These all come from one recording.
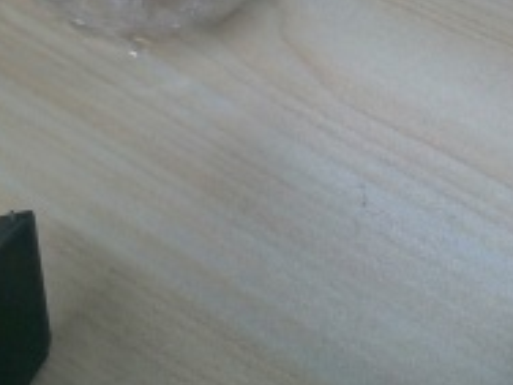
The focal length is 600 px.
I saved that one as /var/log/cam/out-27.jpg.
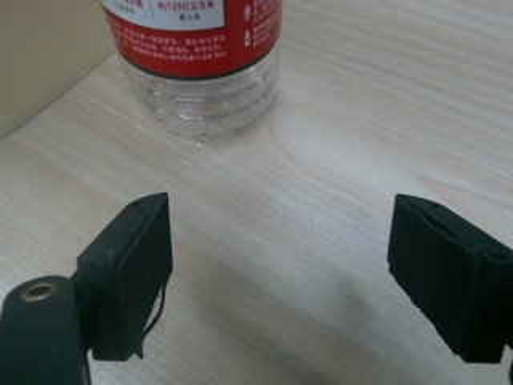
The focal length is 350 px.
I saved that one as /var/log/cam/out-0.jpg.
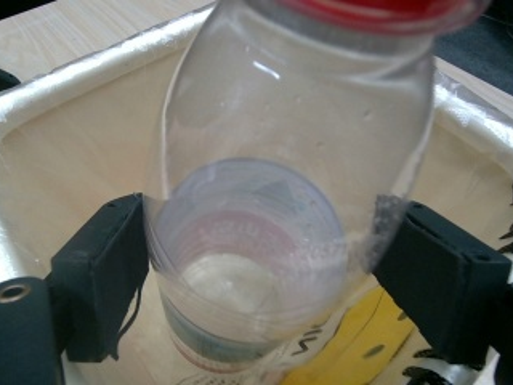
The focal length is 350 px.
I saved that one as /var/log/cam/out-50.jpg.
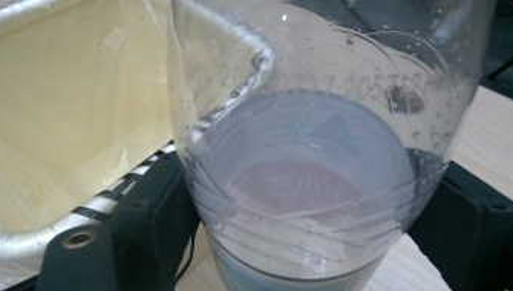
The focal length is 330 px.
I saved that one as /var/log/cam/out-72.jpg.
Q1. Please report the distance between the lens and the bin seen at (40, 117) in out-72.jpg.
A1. The depth is 0.244 m.

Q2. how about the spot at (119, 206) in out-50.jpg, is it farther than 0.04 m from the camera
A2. Yes.

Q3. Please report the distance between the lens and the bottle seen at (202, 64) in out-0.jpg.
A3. 0.111 m from the camera.

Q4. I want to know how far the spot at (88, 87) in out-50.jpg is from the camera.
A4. It's 0.137 m away.

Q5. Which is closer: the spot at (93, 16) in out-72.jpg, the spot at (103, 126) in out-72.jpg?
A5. The nearer one is the spot at (93, 16) in out-72.jpg.

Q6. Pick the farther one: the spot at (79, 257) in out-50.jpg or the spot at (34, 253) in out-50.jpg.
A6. The spot at (34, 253) in out-50.jpg, it's more distant.

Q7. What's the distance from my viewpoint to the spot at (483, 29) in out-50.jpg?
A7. It's about 1.561 m away.

